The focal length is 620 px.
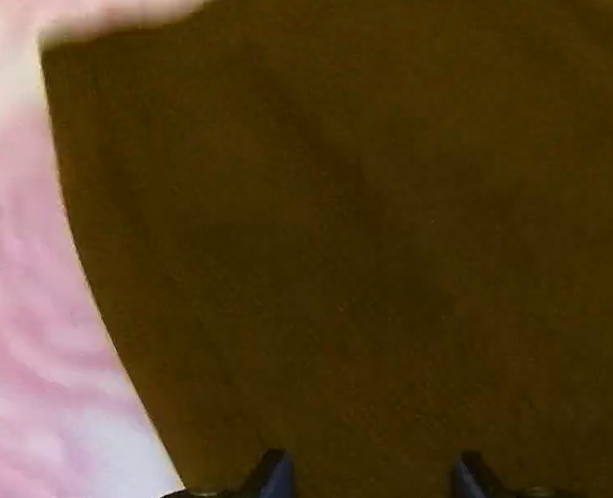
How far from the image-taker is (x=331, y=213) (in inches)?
8.49

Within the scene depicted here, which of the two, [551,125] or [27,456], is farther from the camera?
[551,125]

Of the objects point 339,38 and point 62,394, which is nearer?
point 62,394

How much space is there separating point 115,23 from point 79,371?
154mm

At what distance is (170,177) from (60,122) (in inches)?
2.36

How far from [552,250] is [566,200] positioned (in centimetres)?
2.3

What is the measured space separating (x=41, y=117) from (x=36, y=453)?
13.6cm

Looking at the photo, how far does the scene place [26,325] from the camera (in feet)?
0.684

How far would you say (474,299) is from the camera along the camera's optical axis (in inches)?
8.20

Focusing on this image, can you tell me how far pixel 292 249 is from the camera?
210mm

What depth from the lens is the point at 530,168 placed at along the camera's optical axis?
230 mm

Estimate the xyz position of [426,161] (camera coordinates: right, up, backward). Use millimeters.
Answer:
(44, 34, -226)

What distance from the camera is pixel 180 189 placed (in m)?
0.216

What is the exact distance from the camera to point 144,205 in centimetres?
21.6

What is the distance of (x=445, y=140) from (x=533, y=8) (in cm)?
9.6

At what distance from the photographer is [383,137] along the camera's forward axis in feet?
0.747

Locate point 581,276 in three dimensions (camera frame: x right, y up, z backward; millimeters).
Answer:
(103, -9, -215)

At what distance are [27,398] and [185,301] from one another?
69 millimetres

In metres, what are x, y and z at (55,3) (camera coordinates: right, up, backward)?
(-0.123, 0.121, -0.264)

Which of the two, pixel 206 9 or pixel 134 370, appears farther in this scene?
pixel 206 9

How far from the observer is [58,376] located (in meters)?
0.202
